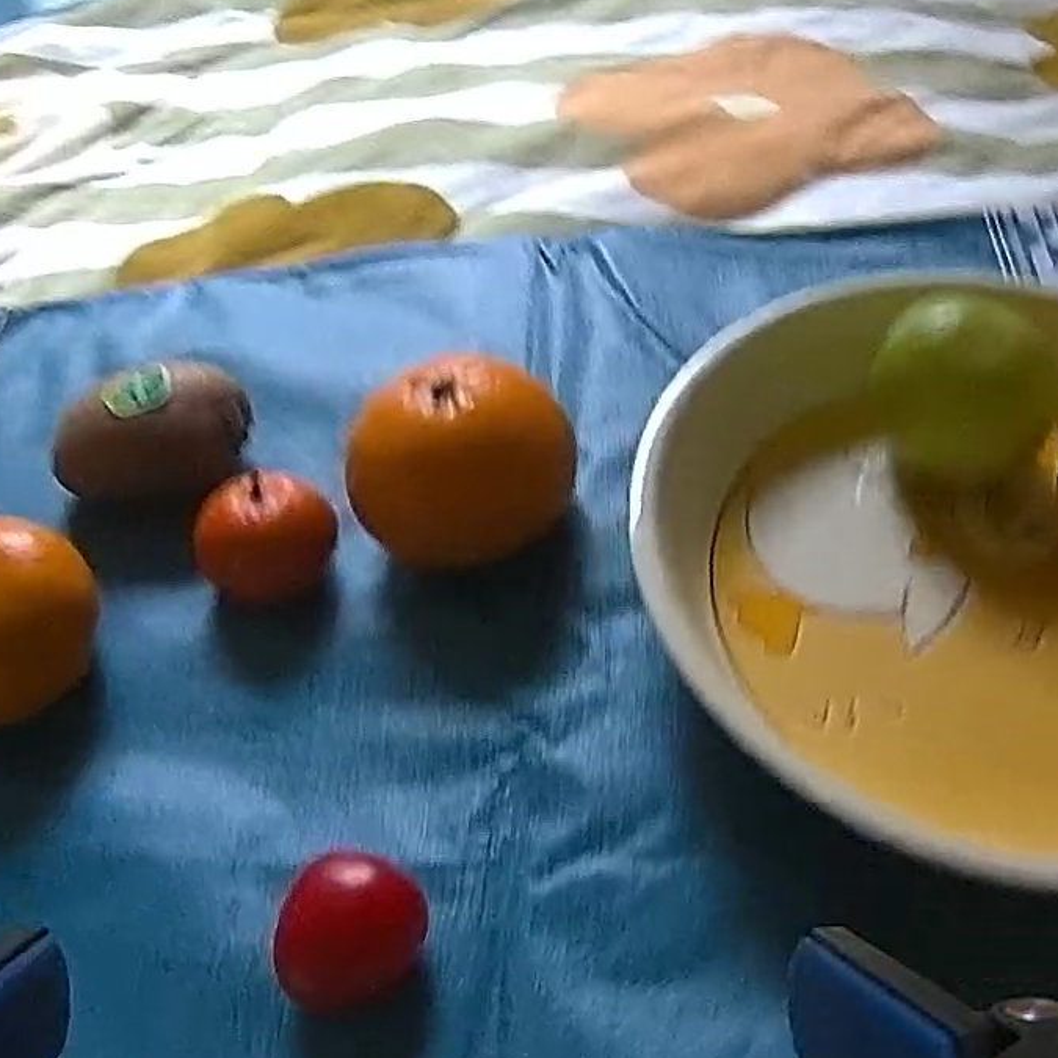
Question: Pushed sideways the short way to the frame's border, which border does the kiwi hit, left or right?
(a) right (b) left
Answer: b

Question: Which way, right or left, should you tell someone standing behind the camera and facing the same way to turn so the kiwi is straight ahead?
(a) left (b) right
Answer: a

